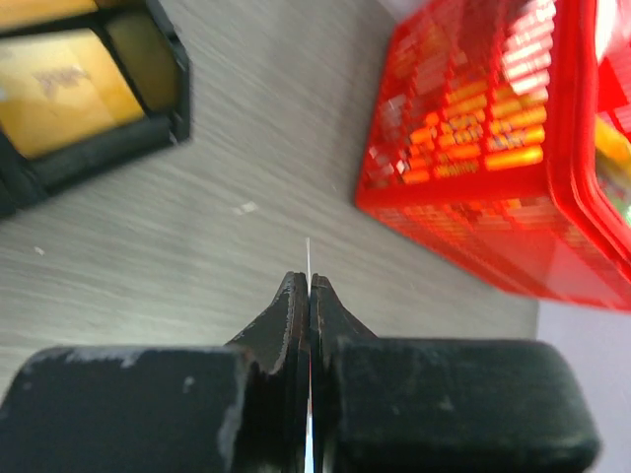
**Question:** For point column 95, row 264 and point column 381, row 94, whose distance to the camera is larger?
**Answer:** Point column 381, row 94

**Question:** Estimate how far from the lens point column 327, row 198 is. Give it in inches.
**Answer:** 16.4 inches

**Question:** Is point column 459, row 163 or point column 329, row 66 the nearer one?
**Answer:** Point column 459, row 163

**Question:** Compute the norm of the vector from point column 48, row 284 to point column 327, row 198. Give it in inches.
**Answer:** 10.3 inches

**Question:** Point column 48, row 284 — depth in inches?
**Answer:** 10.0 inches

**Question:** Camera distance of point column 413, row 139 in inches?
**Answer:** 15.3 inches

